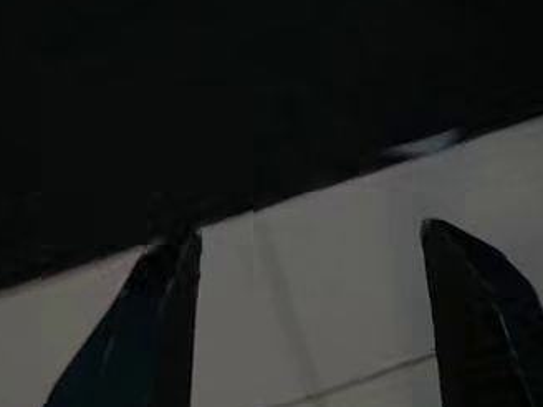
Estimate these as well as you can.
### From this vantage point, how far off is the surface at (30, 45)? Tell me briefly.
81.7 cm.

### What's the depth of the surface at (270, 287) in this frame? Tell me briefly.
Depth: 70.8 cm.

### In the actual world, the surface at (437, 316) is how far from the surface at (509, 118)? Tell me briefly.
roughly 72.5 cm

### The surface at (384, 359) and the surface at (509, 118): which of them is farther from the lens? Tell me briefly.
I'd go with the surface at (509, 118).

